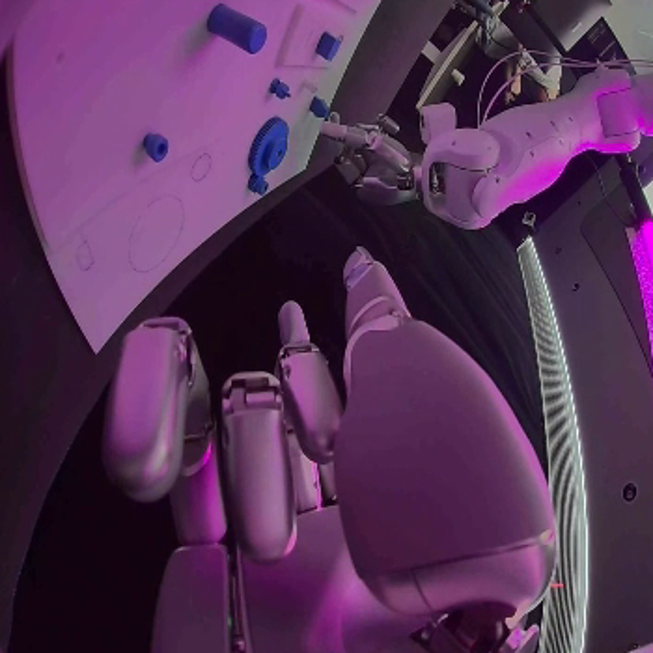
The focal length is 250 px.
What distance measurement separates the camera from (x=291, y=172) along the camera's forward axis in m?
0.393

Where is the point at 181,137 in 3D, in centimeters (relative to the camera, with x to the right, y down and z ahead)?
(-11.0, -11.3, 15.6)

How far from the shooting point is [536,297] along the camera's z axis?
172.3 cm

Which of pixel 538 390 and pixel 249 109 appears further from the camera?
pixel 538 390

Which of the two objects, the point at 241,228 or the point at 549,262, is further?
the point at 549,262

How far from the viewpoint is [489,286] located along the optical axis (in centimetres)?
144.9

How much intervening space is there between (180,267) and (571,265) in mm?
2571

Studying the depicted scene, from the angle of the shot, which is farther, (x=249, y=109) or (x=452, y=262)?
(x=452, y=262)

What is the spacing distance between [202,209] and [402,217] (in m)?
1.152

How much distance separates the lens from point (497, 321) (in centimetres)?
129.2

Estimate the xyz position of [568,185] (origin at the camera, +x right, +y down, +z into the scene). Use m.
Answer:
(2.649, -1.394, 1.847)

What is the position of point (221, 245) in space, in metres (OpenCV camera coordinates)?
(-0.151, -0.093, 0.341)

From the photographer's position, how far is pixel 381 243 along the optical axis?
1.015 m

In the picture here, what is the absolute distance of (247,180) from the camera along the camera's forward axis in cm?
28.8

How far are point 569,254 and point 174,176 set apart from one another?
2.688 metres

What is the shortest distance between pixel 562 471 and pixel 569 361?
2.074ft

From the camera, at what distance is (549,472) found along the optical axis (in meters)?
0.897

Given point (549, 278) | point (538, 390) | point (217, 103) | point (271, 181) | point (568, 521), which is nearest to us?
point (217, 103)

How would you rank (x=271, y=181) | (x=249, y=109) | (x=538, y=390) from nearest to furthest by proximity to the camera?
1. (x=249, y=109)
2. (x=271, y=181)
3. (x=538, y=390)

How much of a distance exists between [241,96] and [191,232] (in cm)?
12.0

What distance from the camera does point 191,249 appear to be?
260mm

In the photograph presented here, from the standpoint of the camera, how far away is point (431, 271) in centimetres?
113.4

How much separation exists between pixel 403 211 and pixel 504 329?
0.858m
